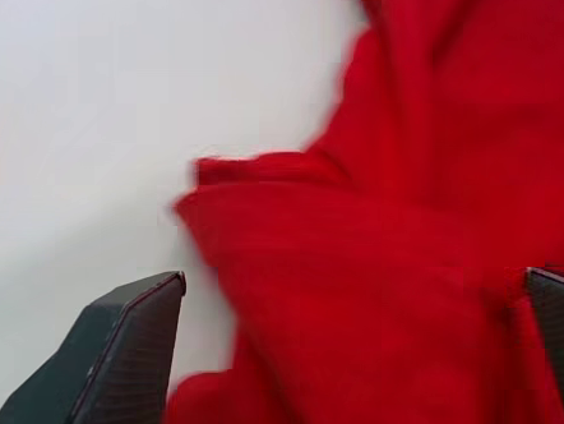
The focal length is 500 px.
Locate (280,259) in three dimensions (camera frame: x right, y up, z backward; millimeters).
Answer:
(-1, -11, -114)

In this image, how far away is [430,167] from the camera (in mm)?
142

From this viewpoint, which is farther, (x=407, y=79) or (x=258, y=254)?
(x=407, y=79)

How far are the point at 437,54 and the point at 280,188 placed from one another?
0.249 feet

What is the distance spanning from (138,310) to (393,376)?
56mm

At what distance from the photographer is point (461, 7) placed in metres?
0.169

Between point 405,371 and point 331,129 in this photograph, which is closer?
point 405,371

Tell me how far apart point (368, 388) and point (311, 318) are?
19 millimetres

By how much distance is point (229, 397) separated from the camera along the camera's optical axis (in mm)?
104

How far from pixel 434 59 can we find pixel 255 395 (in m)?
0.118

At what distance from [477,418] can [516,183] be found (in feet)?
0.220

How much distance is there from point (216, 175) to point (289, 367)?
0.214 feet

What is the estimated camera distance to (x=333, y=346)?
106 mm

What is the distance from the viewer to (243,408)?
103 millimetres

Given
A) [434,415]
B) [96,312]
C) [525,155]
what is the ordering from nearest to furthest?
[96,312]
[434,415]
[525,155]

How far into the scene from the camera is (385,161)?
0.472 ft

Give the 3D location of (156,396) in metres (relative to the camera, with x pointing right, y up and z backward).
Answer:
(-0.021, -0.031, -0.082)

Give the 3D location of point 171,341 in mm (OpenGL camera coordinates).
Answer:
(-21, -24, -93)

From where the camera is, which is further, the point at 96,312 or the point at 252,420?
the point at 252,420

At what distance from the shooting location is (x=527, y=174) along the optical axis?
137 mm

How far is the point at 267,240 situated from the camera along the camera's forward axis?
4.61 inches

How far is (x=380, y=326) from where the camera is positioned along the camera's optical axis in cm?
10.9

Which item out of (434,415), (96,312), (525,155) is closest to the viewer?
(96,312)
